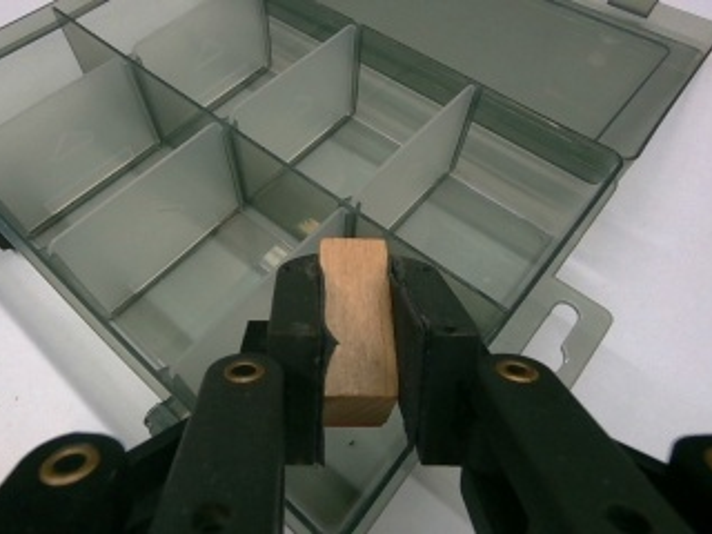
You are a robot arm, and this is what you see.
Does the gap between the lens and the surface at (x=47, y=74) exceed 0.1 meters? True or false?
true

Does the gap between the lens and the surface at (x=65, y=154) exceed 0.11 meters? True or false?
true

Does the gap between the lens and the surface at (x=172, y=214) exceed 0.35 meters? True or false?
false

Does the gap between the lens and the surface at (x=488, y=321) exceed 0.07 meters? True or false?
true

